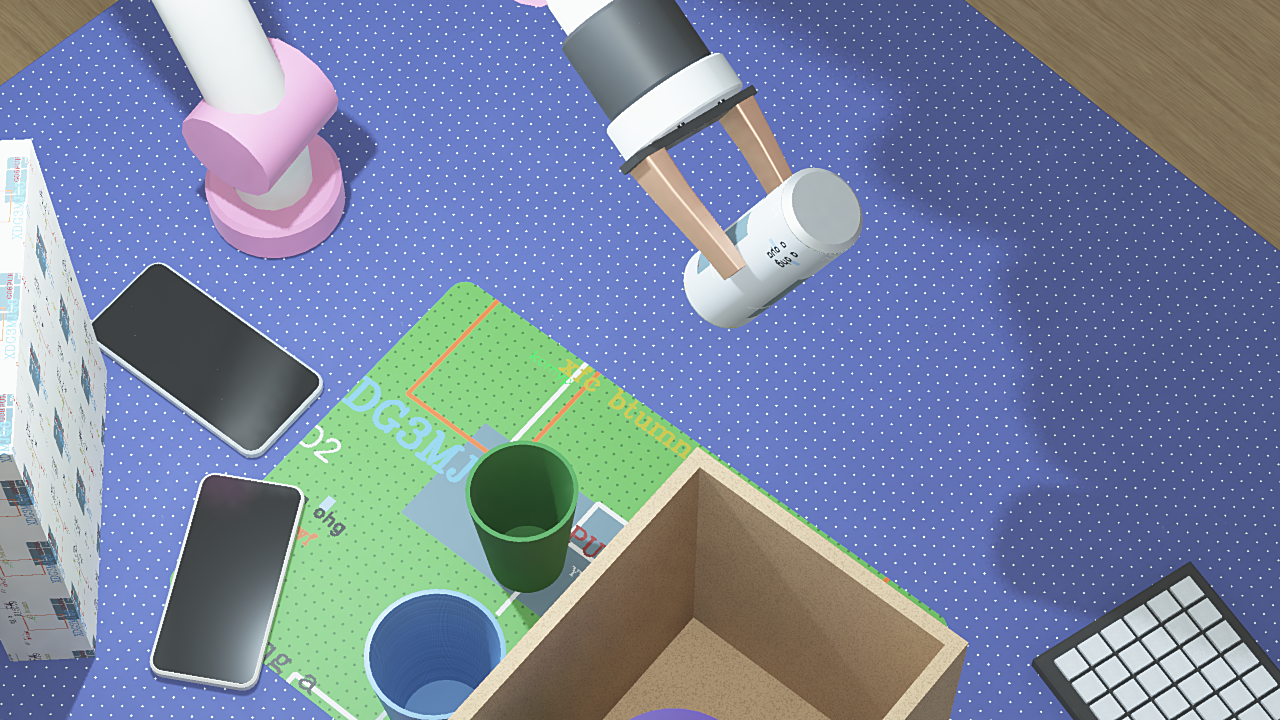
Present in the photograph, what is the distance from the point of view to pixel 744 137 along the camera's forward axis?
5.671 feet

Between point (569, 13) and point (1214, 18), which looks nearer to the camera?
point (569, 13)

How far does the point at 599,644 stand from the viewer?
1762 mm

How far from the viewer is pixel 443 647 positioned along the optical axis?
1849 millimetres

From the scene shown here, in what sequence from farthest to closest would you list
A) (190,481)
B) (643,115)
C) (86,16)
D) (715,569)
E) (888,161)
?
(86,16) > (888,161) > (190,481) > (715,569) > (643,115)

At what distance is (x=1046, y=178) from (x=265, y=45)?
57.0 cm

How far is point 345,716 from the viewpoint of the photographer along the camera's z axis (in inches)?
73.78

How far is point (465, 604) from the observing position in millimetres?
1799

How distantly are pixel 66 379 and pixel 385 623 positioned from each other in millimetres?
258

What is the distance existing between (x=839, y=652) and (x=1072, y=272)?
0.401 meters

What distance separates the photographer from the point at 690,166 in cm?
208.3

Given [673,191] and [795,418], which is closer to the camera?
[673,191]

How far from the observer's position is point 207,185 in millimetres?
2035

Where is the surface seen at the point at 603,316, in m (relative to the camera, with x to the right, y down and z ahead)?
(-0.026, -0.030, 2.022)

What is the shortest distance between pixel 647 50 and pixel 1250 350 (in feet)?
1.840

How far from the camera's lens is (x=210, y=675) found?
1.879 metres

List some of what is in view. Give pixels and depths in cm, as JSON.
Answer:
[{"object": "phone", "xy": [206, 360], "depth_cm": 199.5}, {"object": "can", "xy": [777, 247], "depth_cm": 166.0}]

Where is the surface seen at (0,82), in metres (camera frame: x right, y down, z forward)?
(-0.721, -0.313, 3.257)
